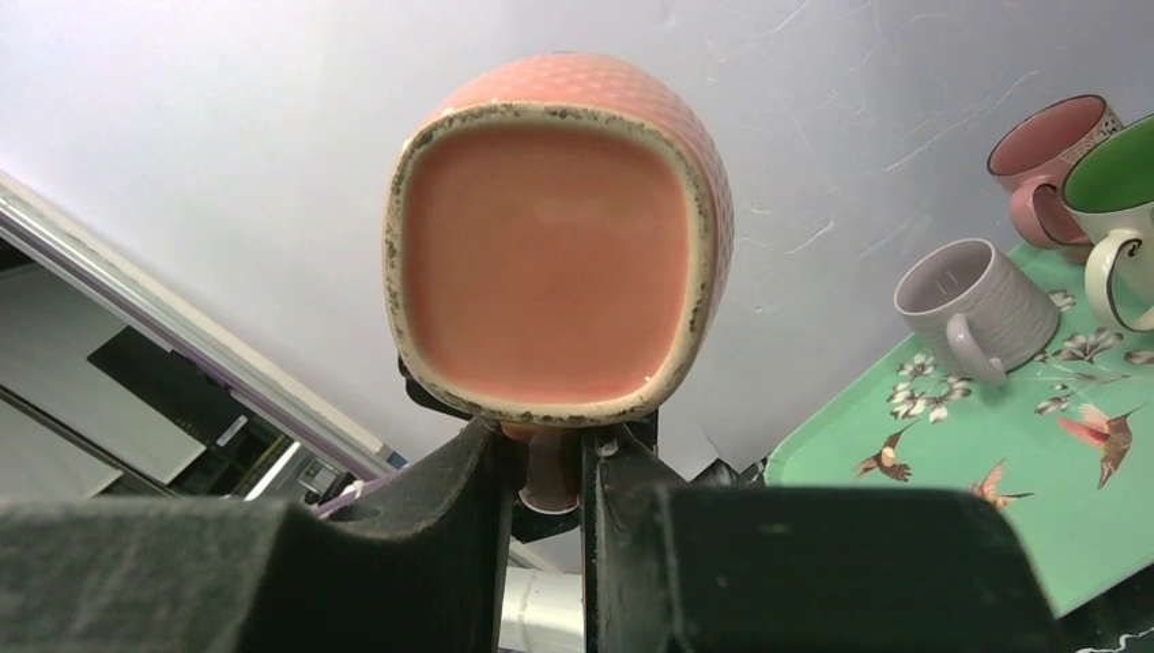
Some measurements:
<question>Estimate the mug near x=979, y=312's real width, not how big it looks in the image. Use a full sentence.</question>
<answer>The span of the mug near x=979, y=312 from edge to edge is 12.1cm.</answer>
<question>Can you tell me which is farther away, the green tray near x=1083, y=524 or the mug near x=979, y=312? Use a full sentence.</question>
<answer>Between the green tray near x=1083, y=524 and the mug near x=979, y=312, the object deeper in the scene is the mug.</answer>
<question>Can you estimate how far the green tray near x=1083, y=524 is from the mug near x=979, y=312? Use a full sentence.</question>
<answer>As the crow flies, the mug near x=979, y=312 to the green tray near x=1083, y=524 is 17.1cm.</answer>
